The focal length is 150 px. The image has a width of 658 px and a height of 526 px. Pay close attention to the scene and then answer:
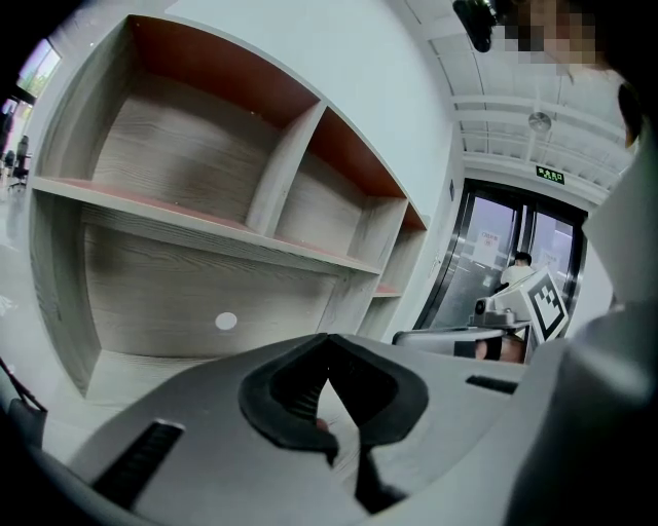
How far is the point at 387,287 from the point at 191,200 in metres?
0.63

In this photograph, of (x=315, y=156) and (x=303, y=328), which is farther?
(x=303, y=328)

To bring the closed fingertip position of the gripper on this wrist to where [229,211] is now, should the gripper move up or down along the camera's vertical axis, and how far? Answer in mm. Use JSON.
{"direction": "up", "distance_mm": 144}

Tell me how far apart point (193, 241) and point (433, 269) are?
82.85 inches

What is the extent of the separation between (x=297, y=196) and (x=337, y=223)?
0.14m

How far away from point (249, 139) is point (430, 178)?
96.8cm

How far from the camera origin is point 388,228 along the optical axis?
40.0 centimetres

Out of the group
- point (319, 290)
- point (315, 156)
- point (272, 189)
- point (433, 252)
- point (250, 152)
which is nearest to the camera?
point (272, 189)

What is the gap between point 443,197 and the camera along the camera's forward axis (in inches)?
45.59

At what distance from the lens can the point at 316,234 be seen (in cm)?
38.9

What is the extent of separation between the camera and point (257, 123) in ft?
0.72

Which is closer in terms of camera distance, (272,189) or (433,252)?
(272,189)

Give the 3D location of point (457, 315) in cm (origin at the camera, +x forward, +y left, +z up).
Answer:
(170.5, -178.1, -77.4)

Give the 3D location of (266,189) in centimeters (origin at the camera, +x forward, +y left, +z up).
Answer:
(21.2, 9.2, 10.6)

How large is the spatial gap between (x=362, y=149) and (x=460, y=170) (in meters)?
2.14

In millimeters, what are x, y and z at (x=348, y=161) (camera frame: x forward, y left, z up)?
(321, -46, 227)

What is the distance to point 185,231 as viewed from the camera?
0.20 meters

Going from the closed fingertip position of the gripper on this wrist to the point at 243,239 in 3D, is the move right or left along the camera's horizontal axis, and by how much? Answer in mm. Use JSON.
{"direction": "left", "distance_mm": 106}

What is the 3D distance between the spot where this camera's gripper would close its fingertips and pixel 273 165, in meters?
0.25

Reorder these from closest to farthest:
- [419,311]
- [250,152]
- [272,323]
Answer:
1. [250,152]
2. [272,323]
3. [419,311]

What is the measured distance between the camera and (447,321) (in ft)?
5.82

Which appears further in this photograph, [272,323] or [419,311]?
[419,311]

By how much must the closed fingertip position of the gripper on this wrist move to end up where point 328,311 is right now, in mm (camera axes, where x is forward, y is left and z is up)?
(380, 6, -116)

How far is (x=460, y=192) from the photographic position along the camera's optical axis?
1653mm

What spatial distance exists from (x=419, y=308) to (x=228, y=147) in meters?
2.33

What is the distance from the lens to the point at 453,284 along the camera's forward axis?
1.78 m

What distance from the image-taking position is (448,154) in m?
0.90
